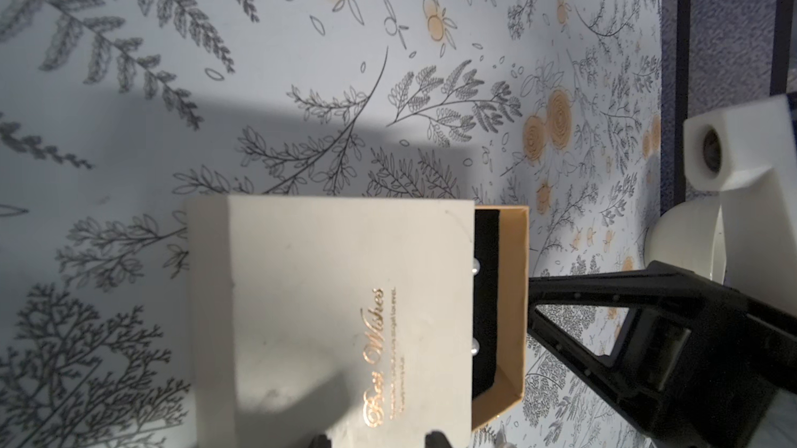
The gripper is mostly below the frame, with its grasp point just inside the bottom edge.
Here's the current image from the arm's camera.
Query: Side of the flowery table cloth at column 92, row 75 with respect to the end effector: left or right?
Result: Left.
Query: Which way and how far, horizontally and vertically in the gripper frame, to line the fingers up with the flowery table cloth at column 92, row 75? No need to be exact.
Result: Left by 0.07 m and up by 0.08 m.
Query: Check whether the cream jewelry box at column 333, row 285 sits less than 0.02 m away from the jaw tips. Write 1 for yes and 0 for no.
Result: 0
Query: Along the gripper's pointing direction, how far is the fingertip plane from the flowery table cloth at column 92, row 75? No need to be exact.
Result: 0.03 m.
